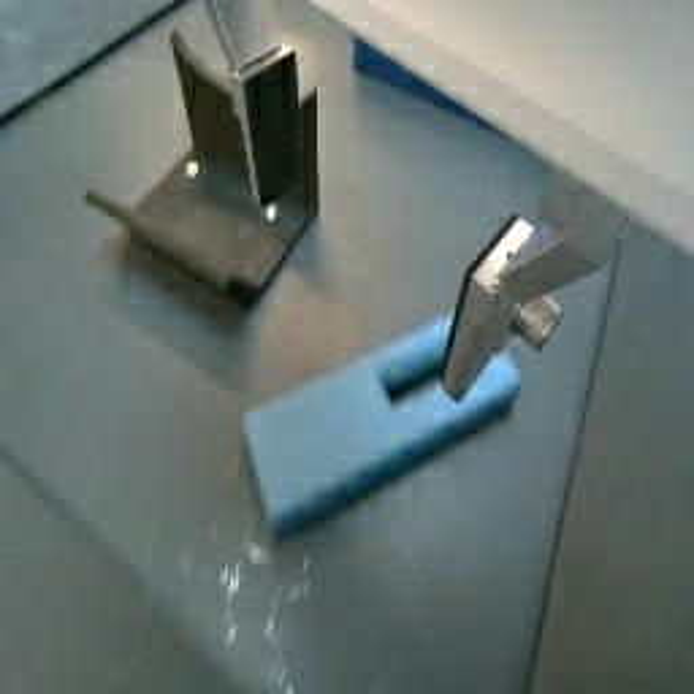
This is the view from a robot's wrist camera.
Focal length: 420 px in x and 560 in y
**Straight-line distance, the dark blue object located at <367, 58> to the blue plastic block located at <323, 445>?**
0.320m

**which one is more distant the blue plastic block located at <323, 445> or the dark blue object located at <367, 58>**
the dark blue object

